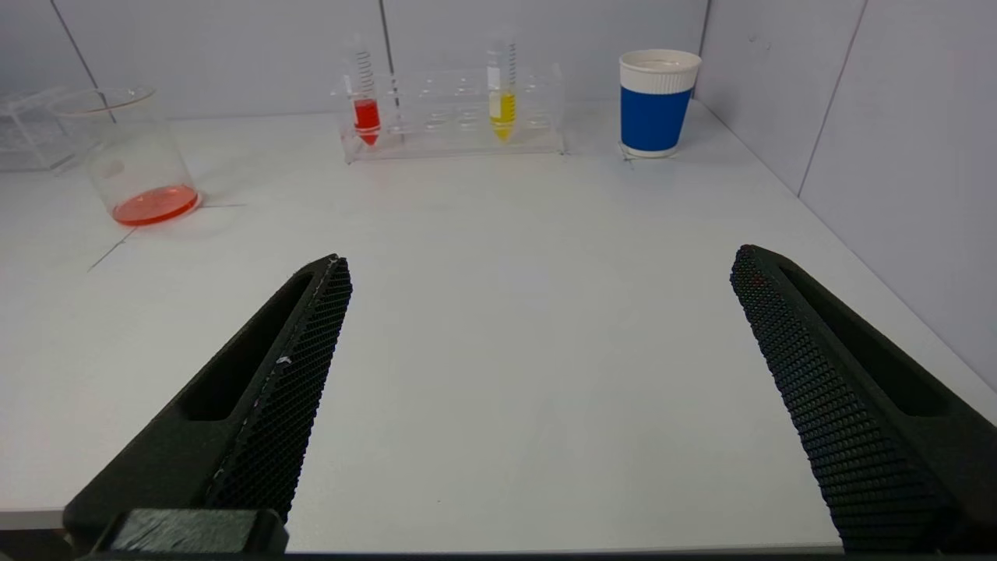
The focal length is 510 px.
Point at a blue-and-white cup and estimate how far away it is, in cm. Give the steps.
Location: (659, 114)
Edges: (660, 49), (660, 157)
Apparent size = 157 − 49 = 108 px
Real size ≈ 11.1 cm
Depth = focal length × real size ÷ apparent size = 510 × 11.1 ÷ 108 = 52.4 cm
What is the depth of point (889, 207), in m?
0.342
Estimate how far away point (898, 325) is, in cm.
31.4
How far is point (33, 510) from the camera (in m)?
0.237
